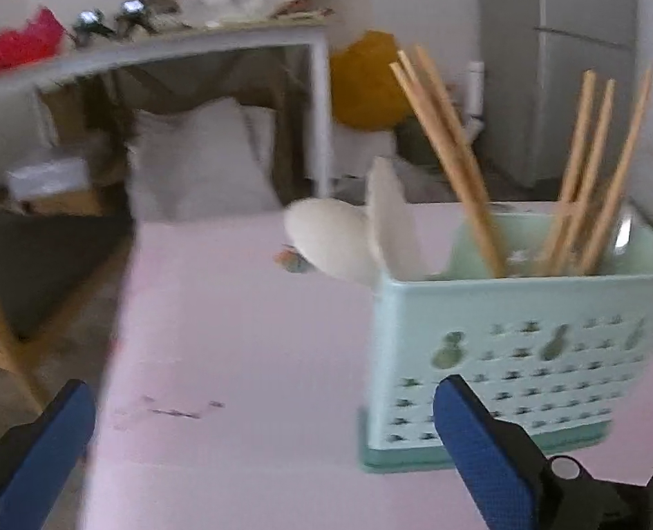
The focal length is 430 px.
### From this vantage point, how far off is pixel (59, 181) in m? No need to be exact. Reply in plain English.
Relative to the camera, pixel (59, 181) sits at a depth of 1.1 m.

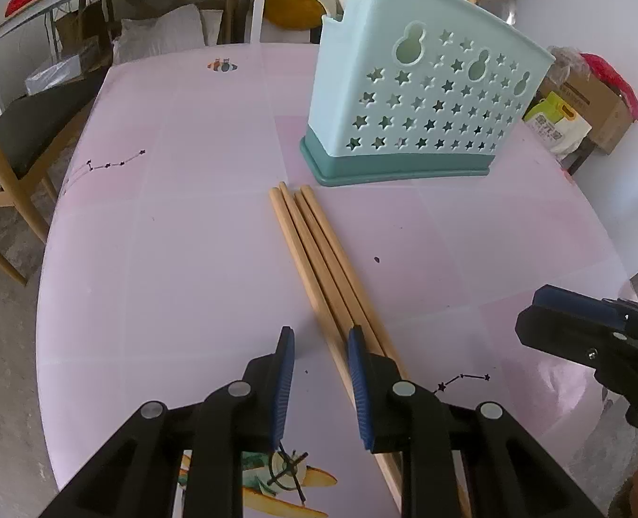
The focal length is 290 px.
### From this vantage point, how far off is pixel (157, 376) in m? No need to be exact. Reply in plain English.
Relative to the camera, pixel (157, 376) sits at a depth of 0.1 m.

